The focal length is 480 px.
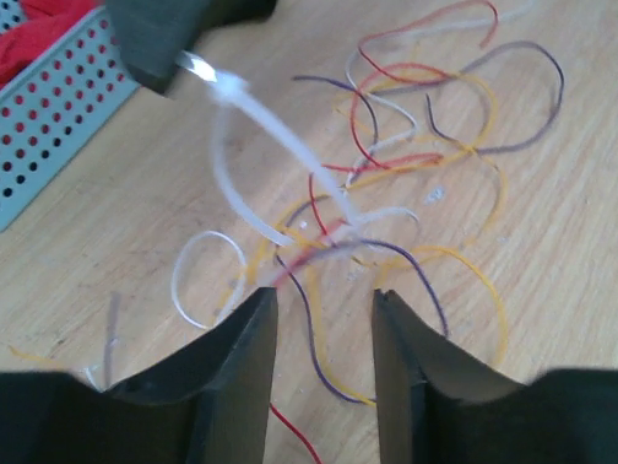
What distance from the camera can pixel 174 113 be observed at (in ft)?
1.458

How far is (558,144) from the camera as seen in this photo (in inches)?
11.57

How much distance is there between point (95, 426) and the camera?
0.045 metres

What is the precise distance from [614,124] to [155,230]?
0.315 m

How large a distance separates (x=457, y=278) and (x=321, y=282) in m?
0.078

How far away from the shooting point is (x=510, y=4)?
0.396 metres

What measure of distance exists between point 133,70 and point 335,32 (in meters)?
0.367

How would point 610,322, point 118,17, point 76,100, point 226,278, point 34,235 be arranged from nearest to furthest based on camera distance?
1. point 118,17
2. point 610,322
3. point 226,278
4. point 34,235
5. point 76,100

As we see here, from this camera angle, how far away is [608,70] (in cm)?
31.9

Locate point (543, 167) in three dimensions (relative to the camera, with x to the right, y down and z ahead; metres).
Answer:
(0.142, -0.039, 0.287)

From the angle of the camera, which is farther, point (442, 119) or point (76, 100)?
point (76, 100)

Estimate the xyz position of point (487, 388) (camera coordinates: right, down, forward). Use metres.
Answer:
(0.027, 0.023, 0.070)

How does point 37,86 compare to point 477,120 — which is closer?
point 477,120

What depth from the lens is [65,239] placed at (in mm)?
378

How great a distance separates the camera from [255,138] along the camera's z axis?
387mm

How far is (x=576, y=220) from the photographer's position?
0.258 m

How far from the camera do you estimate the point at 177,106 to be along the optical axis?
0.450 metres

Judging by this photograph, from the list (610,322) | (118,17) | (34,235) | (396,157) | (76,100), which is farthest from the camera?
(76,100)

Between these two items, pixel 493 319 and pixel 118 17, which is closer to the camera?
pixel 118 17

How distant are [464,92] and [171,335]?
262mm

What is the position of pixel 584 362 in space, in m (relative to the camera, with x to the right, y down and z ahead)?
(0.126, 0.060, 0.214)

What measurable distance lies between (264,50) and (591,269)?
351 mm

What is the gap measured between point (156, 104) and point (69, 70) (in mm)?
77
